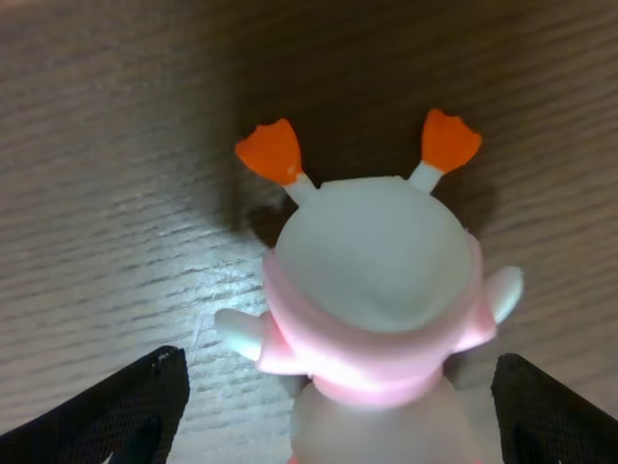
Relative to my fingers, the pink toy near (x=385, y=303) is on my right.
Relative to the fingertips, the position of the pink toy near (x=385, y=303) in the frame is higher.
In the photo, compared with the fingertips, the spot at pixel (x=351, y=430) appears lower.
